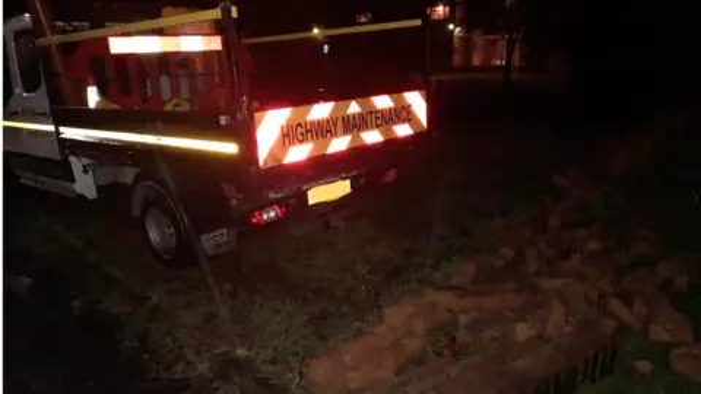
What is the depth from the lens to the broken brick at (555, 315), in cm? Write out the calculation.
Edge pixels: (557, 298), (550, 337)
Real span across the line of sight: about 22.7 cm
Span in the image = sqrt((557 - 550)^2 + (337 - 298)^2) = 40 px
Focal length: about 600 px
Depth = focal length * real span / span in the image = 600 * 22.7 / 40 = 340.5 cm
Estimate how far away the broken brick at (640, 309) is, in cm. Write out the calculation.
Edge pixels: (639, 296), (639, 319)
Real span across the line of sight: about 13.4 cm
Span in the image = 319 - 296 = 23 px
Depth = focal length * real span / span in the image = 600 * 13.4 / 23 = 349.6 cm
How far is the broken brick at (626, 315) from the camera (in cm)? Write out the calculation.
Edge pixels: (606, 298), (640, 328)
Real span across the line of sight: about 25.8 cm
Span in the image = sqrt((640 - 606)^2 + (328 - 298)^2) = 45 px
Depth = focal length * real span / span in the image = 600 * 25.8 / 45 = 344.0 cm
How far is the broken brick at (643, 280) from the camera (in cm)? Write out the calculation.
Edge pixels: (621, 280), (665, 278)
Real span across the line of sight: about 27.4 cm
Span in the image = sqrt((665 - 621)^2 + (280 - 278)^2) = 44 px
Depth = focal length * real span / span in the image = 600 * 27.4 / 44 = 373.6 cm
